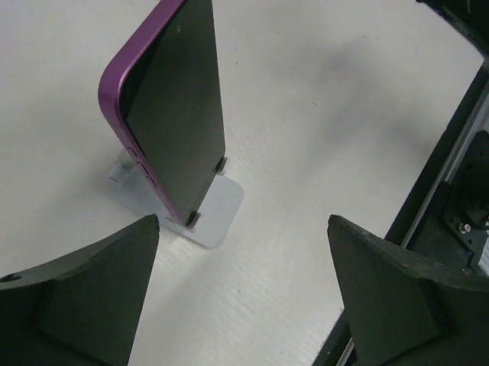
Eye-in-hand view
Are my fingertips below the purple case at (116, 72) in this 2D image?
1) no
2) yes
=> 2)
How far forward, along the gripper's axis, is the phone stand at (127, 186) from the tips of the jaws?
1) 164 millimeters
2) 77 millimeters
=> 2)
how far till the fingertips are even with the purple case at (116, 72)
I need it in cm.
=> 0.8 centimeters.
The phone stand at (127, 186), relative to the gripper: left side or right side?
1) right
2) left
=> 2)
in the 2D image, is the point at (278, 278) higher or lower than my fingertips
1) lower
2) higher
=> 1)
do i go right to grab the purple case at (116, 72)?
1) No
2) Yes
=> 1)
